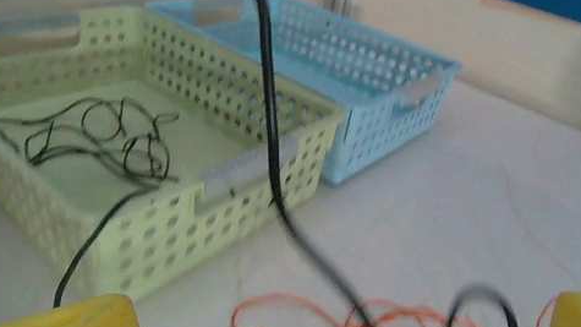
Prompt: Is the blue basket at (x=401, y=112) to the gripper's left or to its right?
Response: From the hand's current position, the blue basket at (x=401, y=112) is to the right.

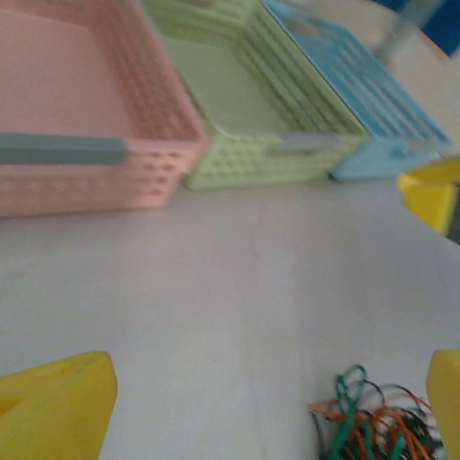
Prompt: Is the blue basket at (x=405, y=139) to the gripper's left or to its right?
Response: From the hand's current position, the blue basket at (x=405, y=139) is to the right.

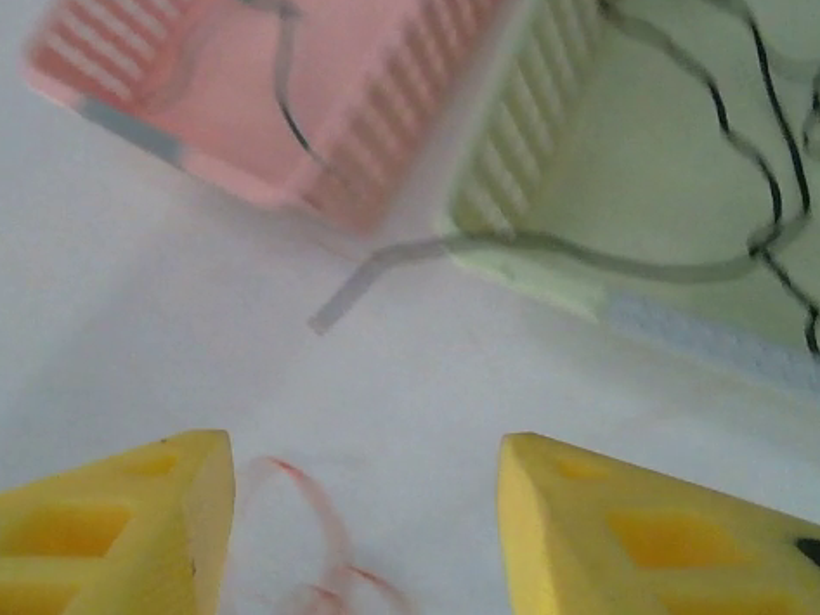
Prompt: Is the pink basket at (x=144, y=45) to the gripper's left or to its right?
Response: From the hand's current position, the pink basket at (x=144, y=45) is to the left.

